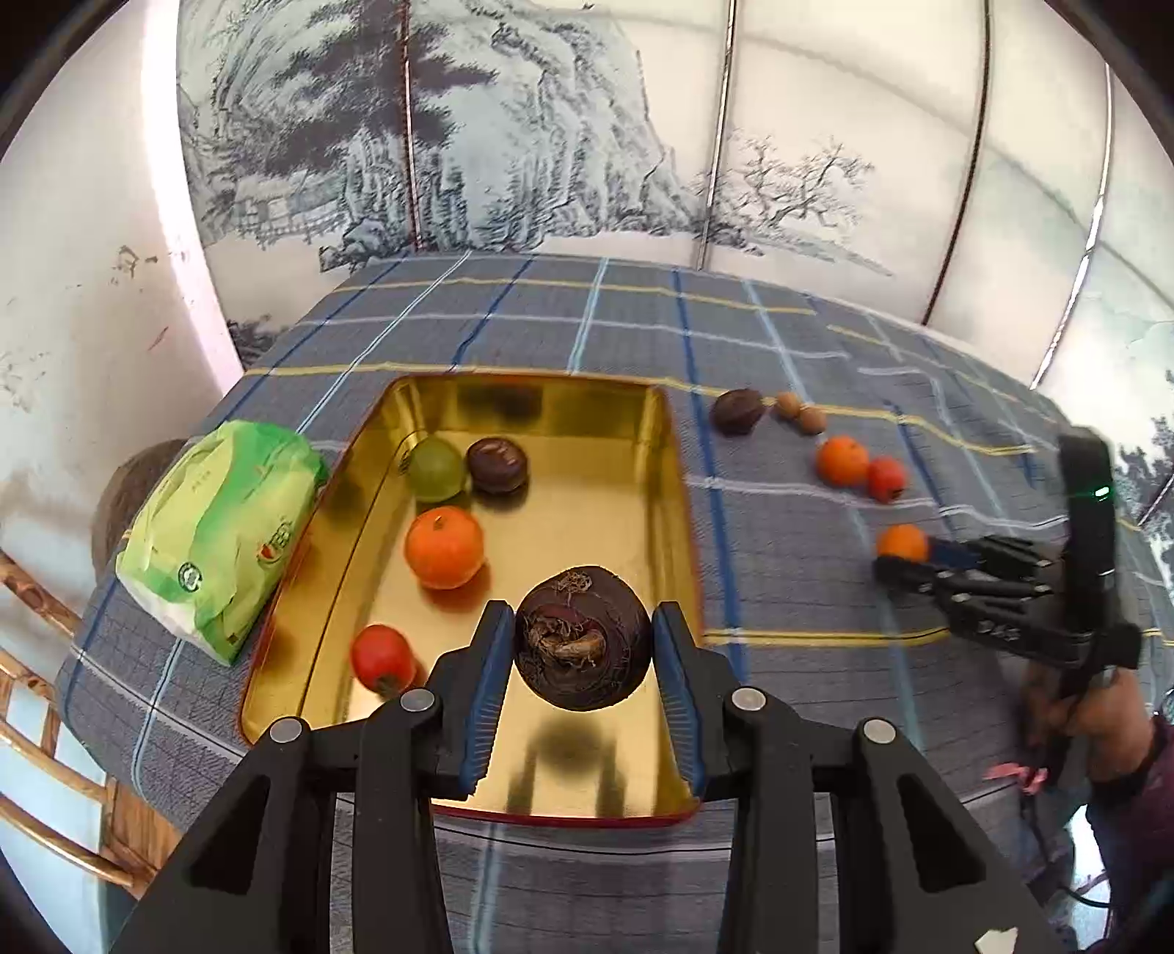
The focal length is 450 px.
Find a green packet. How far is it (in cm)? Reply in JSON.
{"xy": [221, 525], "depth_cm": 17.8}
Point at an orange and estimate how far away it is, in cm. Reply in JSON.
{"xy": [445, 547], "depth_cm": 20.5}
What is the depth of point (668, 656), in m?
0.102
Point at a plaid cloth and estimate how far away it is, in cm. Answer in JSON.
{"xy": [514, 316], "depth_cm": 44.4}
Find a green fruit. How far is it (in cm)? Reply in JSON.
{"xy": [435, 464], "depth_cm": 24.4}
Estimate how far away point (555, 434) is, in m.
0.307
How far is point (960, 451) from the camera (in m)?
0.342
